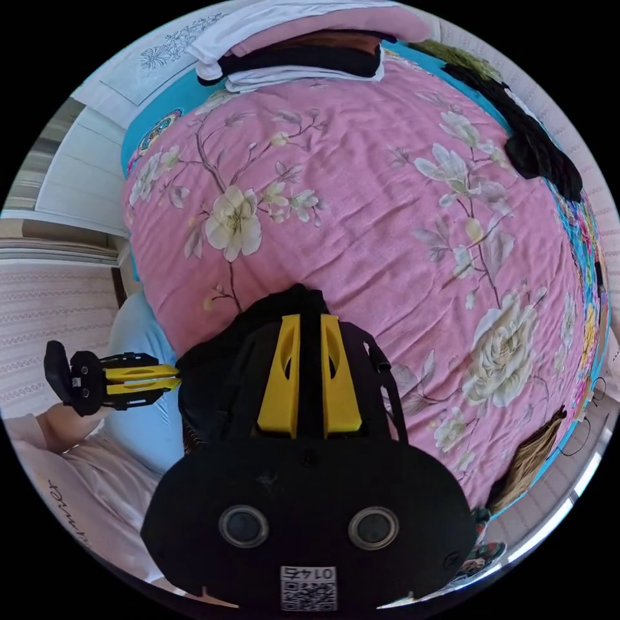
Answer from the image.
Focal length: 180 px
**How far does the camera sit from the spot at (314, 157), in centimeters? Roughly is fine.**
Estimated at 14 centimeters.

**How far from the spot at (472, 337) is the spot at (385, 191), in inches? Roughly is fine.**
About 7 inches.

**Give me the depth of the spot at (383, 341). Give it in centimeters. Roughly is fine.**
I'd estimate 16 centimeters.

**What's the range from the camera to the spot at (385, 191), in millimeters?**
The camera is 139 millimeters from the spot at (385, 191).

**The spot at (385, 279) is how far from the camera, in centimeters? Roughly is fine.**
15 centimeters.

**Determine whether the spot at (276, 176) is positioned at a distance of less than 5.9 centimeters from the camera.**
No

